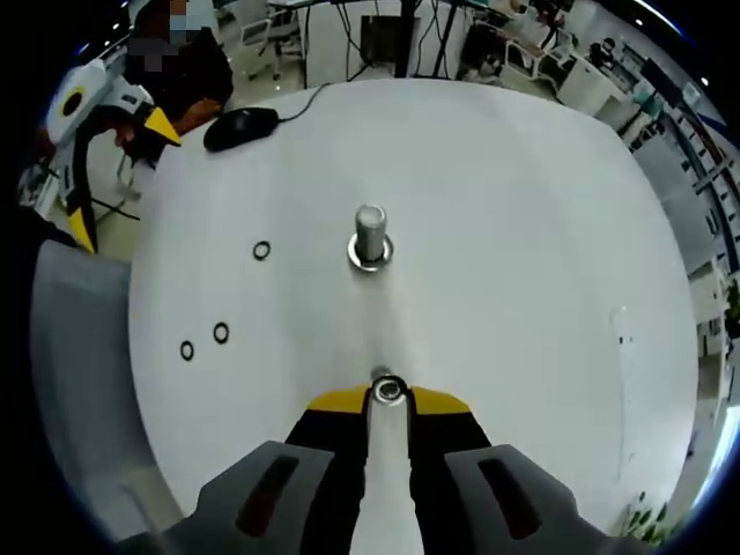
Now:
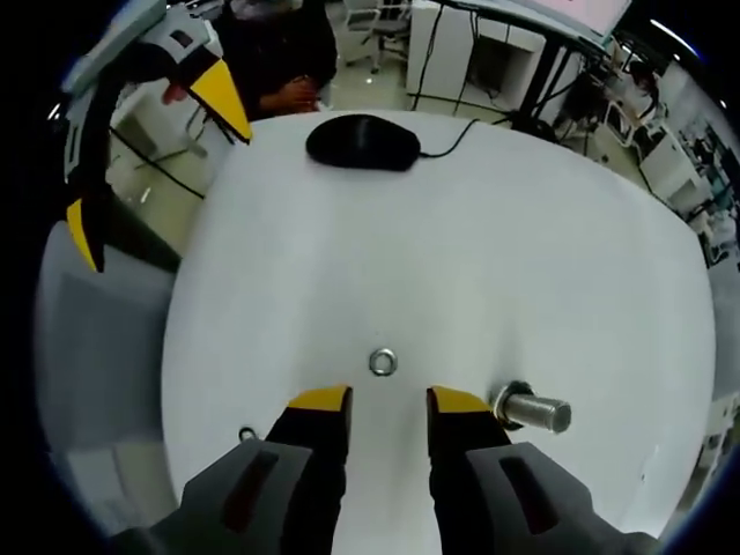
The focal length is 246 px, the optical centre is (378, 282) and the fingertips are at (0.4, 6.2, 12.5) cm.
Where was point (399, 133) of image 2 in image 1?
[262, 112]
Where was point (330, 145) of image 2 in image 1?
[218, 136]
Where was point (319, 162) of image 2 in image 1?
[215, 151]
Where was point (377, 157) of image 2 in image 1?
[250, 133]
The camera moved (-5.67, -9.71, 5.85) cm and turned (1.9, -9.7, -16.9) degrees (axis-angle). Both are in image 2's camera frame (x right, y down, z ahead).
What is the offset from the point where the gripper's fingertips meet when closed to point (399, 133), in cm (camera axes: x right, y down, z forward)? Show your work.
Same point in image 1: (262, 112)
Lens distortion: too large to triangulate
Depth ≈ 19.2 cm
Right of the camera ≈ 1.9 cm
Down from the camera ≈ -13.4 cm
From the fingertips = (right, down, depth) − fingertips = (1.9, -13.4, 19.2) − (0.4, 6.2, 12.5) = (1.5, -19.6, 6.7) cm
Between the fingers? no
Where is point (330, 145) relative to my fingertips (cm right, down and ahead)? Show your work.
Same point in image 1: (218, 136)
Lens distortion: too large to triangulate
Depth ≈ 19.0 cm
Right of the camera ≈ -4.3 cm
Down from the camera ≈ -12.1 cm
From the fingertips = (right, down, depth) − fingertips = (-4.3, -12.1, 19.0) − (0.4, 6.2, 12.5) = (-4.7, -18.3, 6.5) cm
Between the fingers? no
